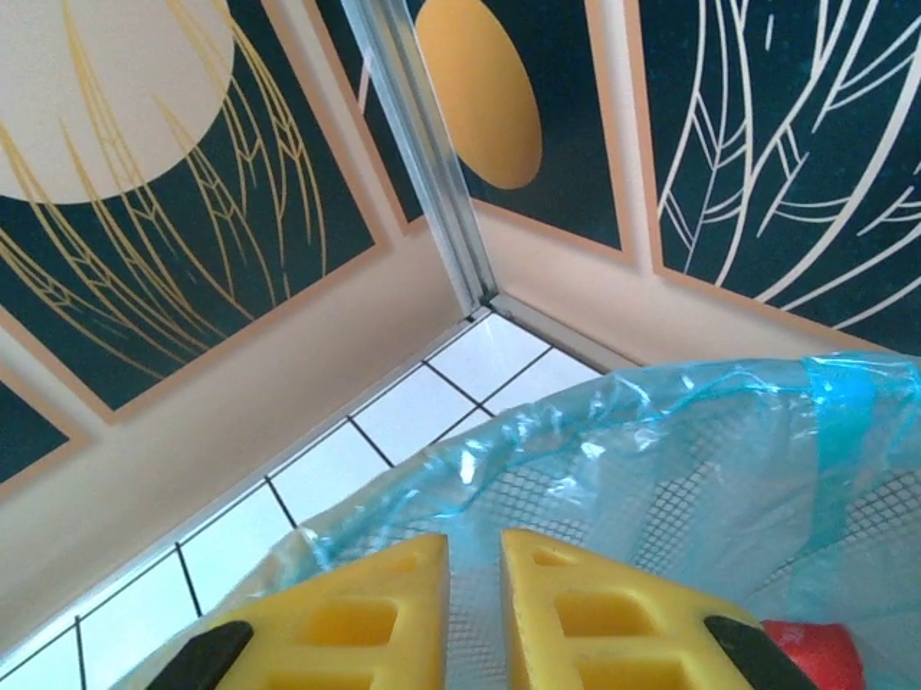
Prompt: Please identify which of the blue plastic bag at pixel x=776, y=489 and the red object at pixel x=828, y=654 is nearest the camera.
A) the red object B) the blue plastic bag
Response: B

